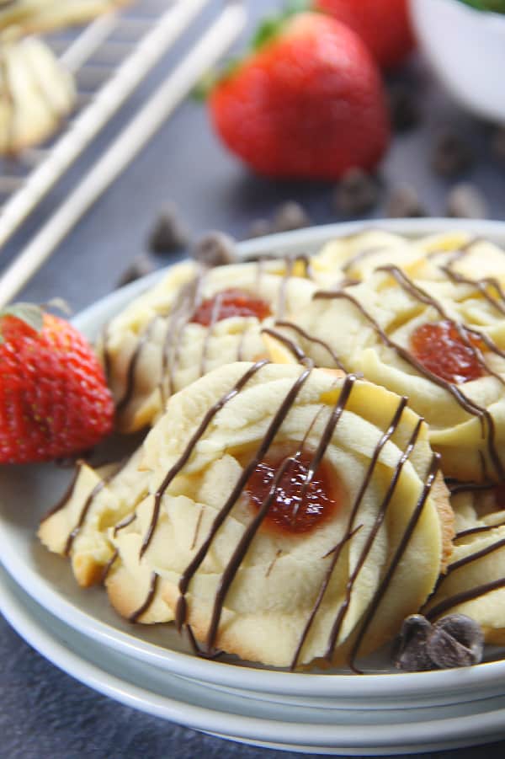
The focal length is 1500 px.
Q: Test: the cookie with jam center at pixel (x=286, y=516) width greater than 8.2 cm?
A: no
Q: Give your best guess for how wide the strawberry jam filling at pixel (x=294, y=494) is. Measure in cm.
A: 1.4 cm
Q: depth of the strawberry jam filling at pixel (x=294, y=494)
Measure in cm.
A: 21.7 cm
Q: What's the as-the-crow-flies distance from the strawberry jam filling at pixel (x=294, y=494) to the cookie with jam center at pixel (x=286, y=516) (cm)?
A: 0.3 cm
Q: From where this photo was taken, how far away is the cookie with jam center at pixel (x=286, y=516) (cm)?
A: 21.8 cm
